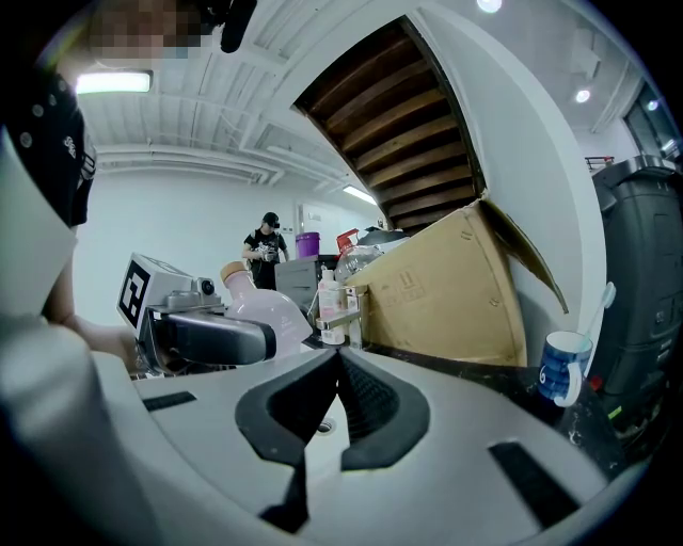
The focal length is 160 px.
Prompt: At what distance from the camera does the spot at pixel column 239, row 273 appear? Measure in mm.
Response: Roughly 147 mm.

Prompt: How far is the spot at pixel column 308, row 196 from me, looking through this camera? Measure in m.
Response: Somewhere near 2.854 m.

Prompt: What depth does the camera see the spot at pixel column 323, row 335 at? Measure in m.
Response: The camera is 0.457 m from the spot at pixel column 323, row 335.

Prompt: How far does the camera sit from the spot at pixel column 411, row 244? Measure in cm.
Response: 29.6 cm.

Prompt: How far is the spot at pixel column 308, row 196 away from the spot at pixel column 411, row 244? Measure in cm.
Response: Around 298.5 cm, point to point.

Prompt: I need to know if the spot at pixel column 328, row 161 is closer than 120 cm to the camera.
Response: No

